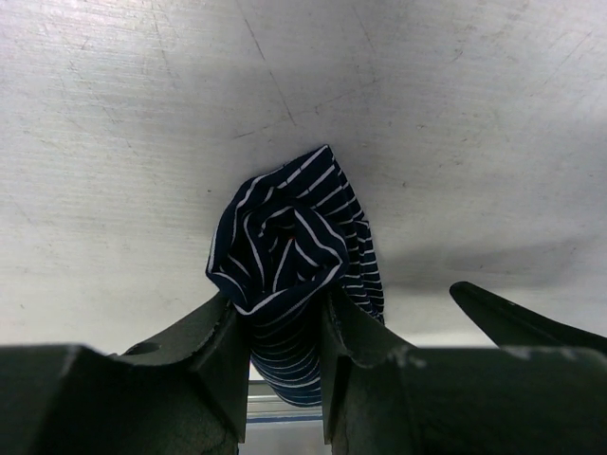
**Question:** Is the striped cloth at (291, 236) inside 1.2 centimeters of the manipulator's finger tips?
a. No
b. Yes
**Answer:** a. No

